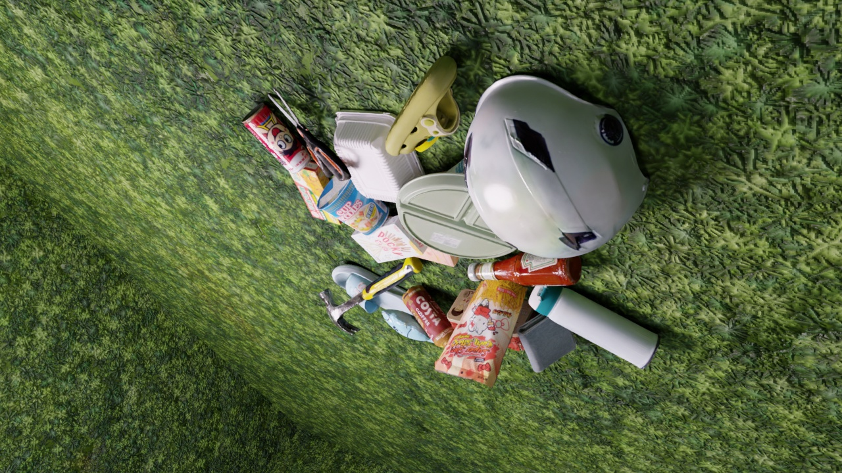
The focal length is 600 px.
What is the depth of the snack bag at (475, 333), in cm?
112.6
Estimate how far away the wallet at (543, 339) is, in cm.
115.2
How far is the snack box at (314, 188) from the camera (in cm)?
122.1
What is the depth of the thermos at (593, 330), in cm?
106.0
